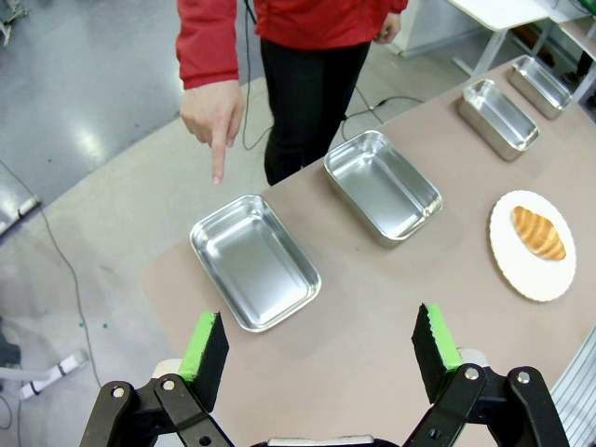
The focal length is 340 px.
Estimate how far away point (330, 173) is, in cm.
52.4
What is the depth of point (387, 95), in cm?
184.6
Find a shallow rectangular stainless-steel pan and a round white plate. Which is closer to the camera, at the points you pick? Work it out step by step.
Shallow rectangular stainless-steel pan: pixel (384, 188), depth ~ 57.6 cm
Round white plate: pixel (541, 279), depth ~ 50.3 cm
Compare the depths: 50.3 < 57.6
Closer: round white plate
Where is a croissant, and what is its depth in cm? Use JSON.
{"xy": [535, 228], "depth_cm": 51.2}
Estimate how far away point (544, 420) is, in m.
0.062
